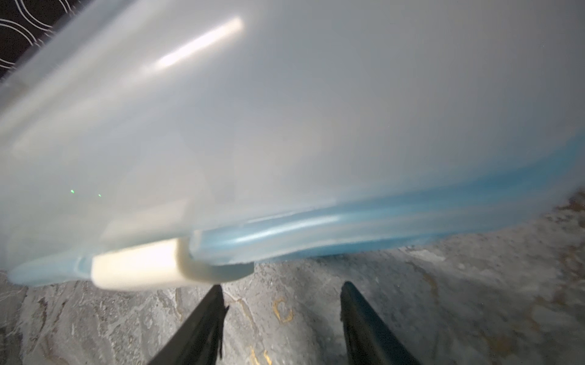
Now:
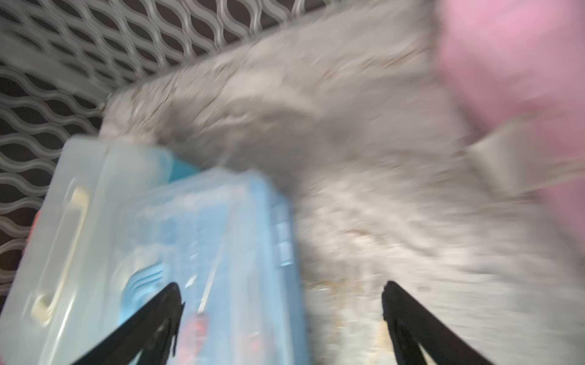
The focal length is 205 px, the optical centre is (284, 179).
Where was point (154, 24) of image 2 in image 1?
out of view
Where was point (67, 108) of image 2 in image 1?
out of view
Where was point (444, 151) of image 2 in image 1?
out of view
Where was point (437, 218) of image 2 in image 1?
out of view
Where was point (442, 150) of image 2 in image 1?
out of view
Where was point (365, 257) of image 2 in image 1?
out of view
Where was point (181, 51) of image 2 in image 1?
out of view
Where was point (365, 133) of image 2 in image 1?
out of view
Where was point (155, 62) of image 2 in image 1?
out of view
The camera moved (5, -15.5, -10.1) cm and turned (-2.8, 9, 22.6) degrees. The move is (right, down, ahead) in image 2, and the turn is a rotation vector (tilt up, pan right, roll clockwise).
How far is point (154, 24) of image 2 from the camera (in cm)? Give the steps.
In image 1: out of view, so can't triangulate
Estimated depth ≈ 37.5 cm
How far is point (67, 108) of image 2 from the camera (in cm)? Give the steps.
In image 1: out of view, so can't triangulate
Estimated depth ≈ 51.3 cm
